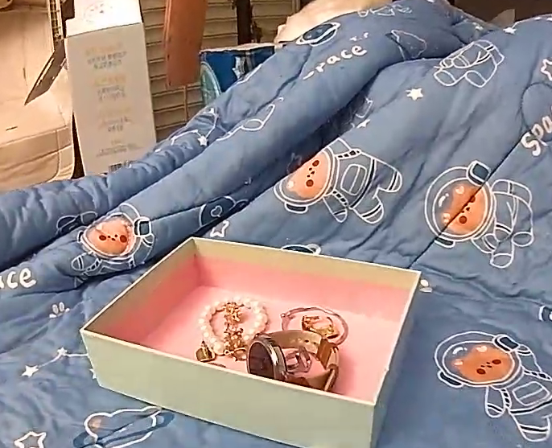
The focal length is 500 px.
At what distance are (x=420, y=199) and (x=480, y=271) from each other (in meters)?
0.09

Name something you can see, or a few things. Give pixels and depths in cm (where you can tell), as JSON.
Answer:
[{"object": "pearl bracelet", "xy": [226, 323]}, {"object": "watch", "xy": [286, 357]}, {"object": "pale green box", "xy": [234, 392], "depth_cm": 26.8}]

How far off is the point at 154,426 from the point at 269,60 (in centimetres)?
45.4

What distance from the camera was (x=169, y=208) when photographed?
463mm

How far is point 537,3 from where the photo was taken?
47.23 inches

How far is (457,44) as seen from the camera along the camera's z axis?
2.010 feet

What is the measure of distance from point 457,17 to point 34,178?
3.500 feet

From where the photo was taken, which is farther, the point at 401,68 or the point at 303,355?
the point at 401,68

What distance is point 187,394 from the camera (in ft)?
0.94

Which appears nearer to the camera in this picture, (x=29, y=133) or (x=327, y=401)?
(x=327, y=401)

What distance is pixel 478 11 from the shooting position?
1370 millimetres

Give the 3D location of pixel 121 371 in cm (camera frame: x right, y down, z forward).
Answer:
(-10.3, 9.3, 30.4)

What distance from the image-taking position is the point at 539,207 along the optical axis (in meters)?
0.41

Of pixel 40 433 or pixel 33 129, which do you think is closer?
pixel 40 433

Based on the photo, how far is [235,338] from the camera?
35.9 centimetres

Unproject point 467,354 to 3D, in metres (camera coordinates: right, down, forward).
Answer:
(0.140, 0.092, 0.334)

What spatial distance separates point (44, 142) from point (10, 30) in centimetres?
40.0

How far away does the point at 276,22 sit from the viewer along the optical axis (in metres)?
1.88
